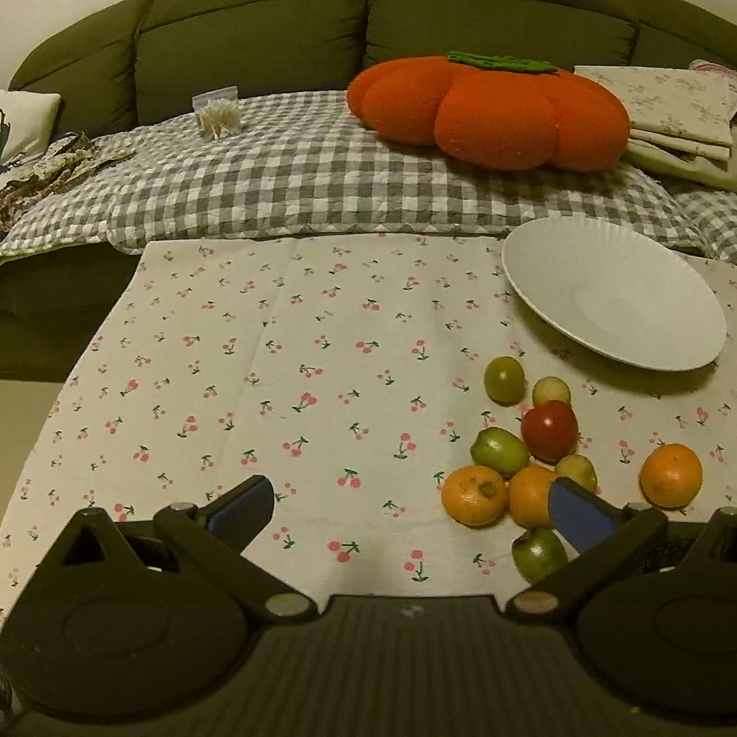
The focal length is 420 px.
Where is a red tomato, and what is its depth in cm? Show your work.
Position in the image: (550, 426)
Edges: (538, 406), (564, 457)
Apparent size = sqrt((564 - 538)^2 + (457 - 406)^2) = 57 px
True size: about 3.6 cm
Depth = focal length * true size / apparent size = 420 * 3.6 / 57 = 26.5 cm
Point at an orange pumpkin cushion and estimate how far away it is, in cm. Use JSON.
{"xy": [494, 118], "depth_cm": 35.2}
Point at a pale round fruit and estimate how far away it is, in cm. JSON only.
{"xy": [550, 387], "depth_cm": 27.4}
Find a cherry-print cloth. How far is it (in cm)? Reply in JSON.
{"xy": [323, 364], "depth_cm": 30.9}
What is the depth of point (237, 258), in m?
0.40
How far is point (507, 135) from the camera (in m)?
0.36
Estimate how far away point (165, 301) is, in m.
0.36
